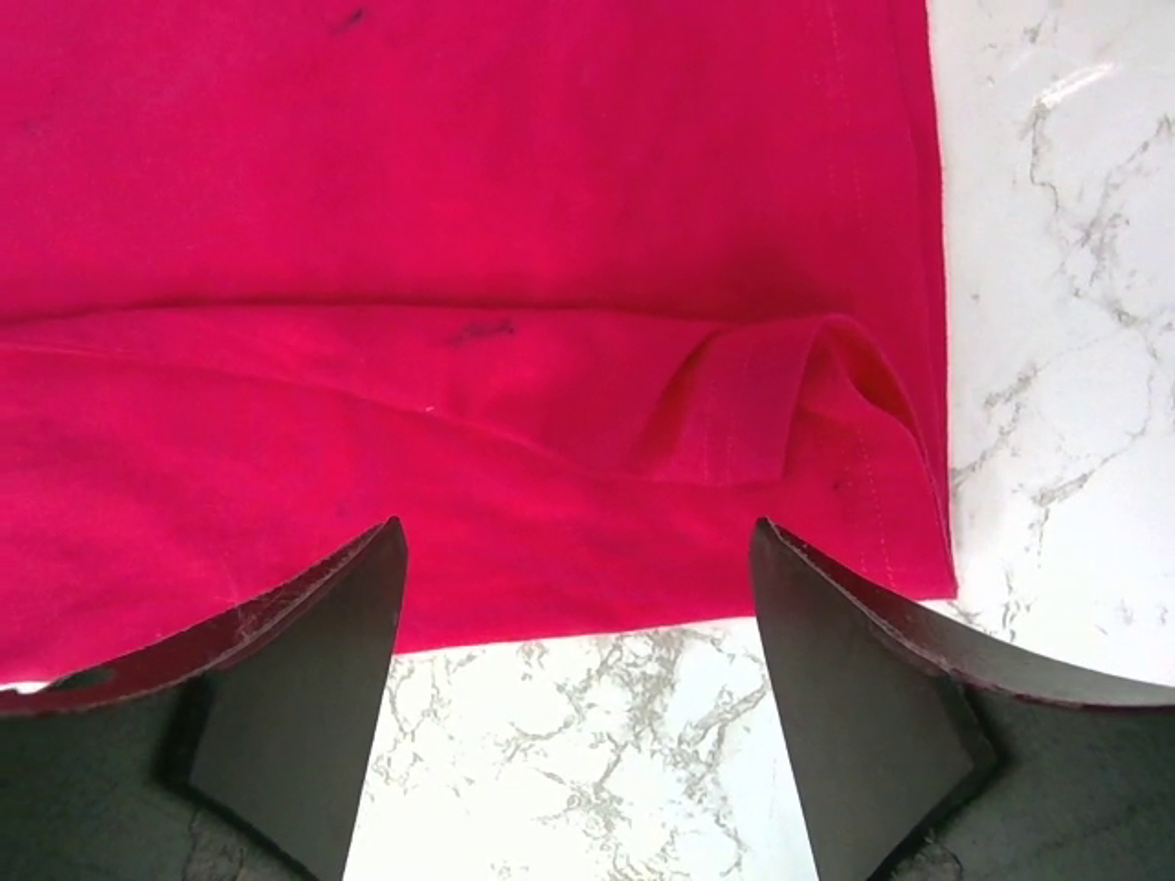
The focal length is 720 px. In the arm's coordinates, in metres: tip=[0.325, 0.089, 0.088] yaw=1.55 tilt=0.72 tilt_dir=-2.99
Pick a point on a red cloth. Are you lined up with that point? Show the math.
Red cloth: pixel (564, 285)
Spot straight below the gripper: (610, 477)
Gap right in the image ≈ -0.014 m
Gap up in the image ≈ 0.057 m
Image right, in the arm's axes = (cos(yaw), sin(yaw)) = (cos(1.55), sin(1.55)) = (0.021, 1.000)
Image up, in the arm's axes = (-sin(yaw), cos(yaw)) = (-1.000, 0.021)
Move = gap right * image right + gap up * image up = -0.014 * (0.021, 1.000) + 0.057 * (-1.000, 0.021) = (-0.057, -0.013) m
Goal = tip + move = (0.325, 0.089) + (-0.057, -0.013) = (0.268, 0.076) m
Distance to move = sqrt((-0.057)^2 + (-0.013)^2) = 0.058 m
Lined up (within 0.02 m)? 0.058 >= 0.02, so no
